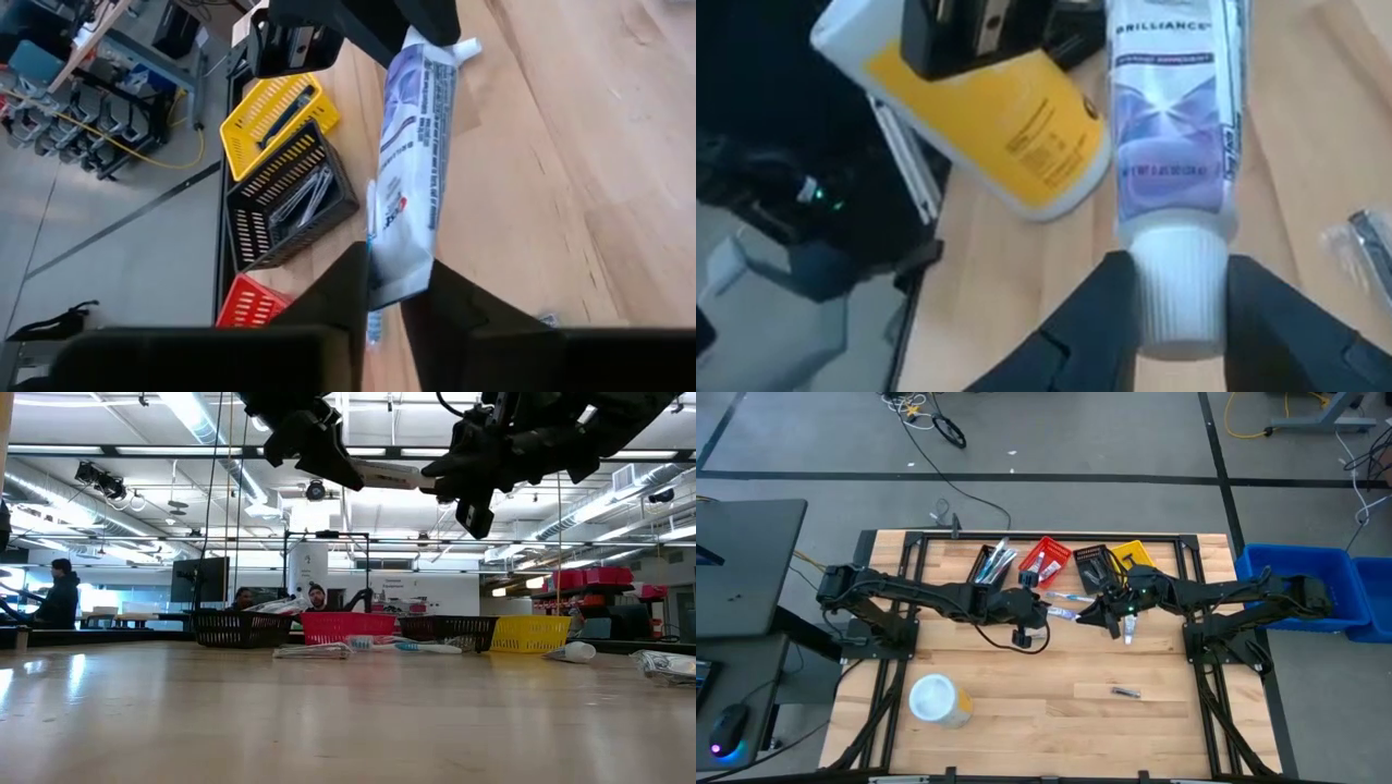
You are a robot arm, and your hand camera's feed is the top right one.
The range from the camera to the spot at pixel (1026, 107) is 44.3 cm.
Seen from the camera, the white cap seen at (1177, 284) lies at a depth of 9.6 cm.
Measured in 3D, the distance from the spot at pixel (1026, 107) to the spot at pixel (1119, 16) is 31.9 cm.
